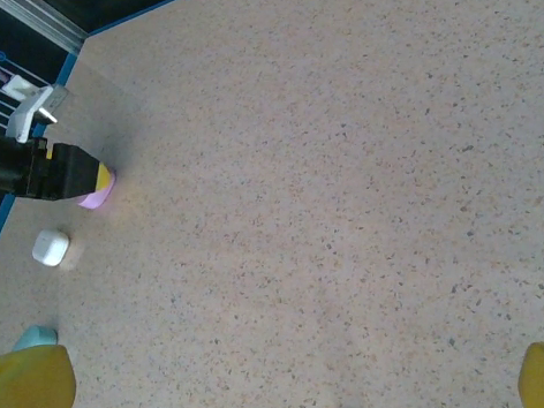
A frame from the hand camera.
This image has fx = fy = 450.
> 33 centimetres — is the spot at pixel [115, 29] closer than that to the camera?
No
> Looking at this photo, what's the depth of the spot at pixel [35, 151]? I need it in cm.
Around 47.7 centimetres
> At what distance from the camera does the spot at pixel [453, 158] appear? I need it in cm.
Around 30.5 centimetres
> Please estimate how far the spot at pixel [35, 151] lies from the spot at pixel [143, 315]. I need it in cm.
Around 20.7 centimetres
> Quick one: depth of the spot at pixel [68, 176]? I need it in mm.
Around 490 millimetres
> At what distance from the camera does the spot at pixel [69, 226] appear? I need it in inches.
Around 23.5 inches
